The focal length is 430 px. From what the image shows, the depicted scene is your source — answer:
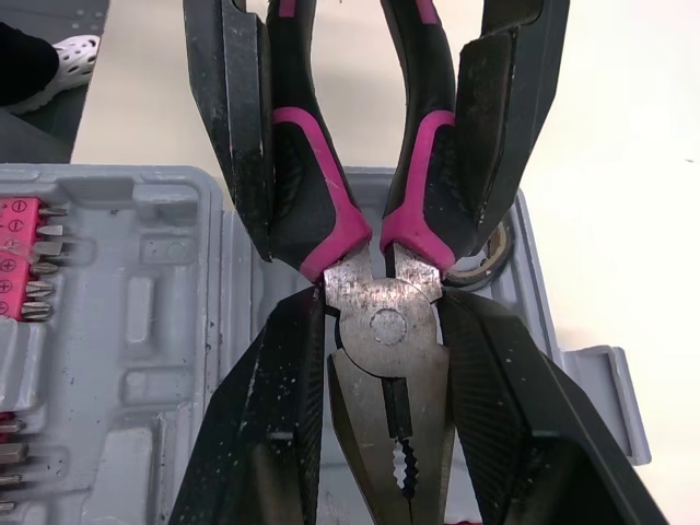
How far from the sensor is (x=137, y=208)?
0.168 m

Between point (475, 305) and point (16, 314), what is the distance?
0.155 m

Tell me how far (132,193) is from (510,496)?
0.548 ft

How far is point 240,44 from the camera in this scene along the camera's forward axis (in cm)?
7.2

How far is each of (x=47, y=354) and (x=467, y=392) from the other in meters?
0.147

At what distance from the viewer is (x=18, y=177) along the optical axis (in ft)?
0.517

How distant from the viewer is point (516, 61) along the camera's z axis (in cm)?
7.6

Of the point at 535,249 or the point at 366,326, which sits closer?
the point at 366,326

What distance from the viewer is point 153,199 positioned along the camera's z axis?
0.545 ft

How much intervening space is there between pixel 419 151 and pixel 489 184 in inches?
0.70

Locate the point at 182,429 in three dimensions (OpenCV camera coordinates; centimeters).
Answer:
(-5.7, 5.6, 14.3)

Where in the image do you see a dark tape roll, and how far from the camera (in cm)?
(494,255), 18.1 cm

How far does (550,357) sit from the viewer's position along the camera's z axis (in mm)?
164

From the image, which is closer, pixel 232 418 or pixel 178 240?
pixel 232 418

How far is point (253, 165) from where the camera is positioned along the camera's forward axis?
0.258ft

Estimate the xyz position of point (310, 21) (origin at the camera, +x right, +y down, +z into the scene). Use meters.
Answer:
(-0.011, -0.061, 0.107)

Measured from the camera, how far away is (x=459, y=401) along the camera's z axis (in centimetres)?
8.2

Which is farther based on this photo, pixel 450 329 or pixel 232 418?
pixel 450 329
